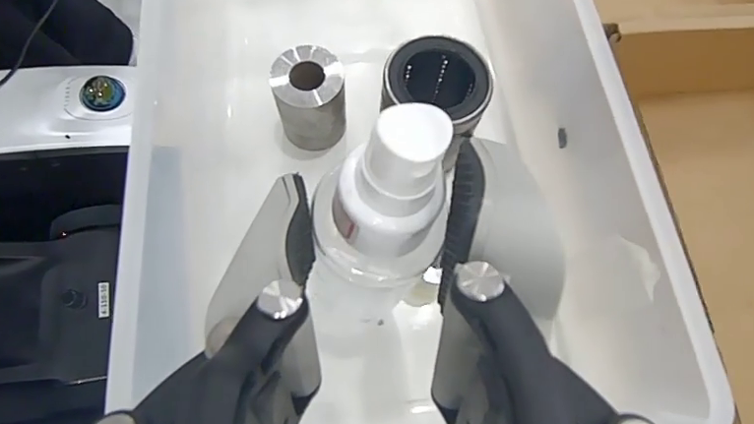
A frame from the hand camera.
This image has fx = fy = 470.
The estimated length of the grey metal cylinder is 5.9 centimeters.
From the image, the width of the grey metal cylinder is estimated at 3.5 centimeters.
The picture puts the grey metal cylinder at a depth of 23.6 centimeters.
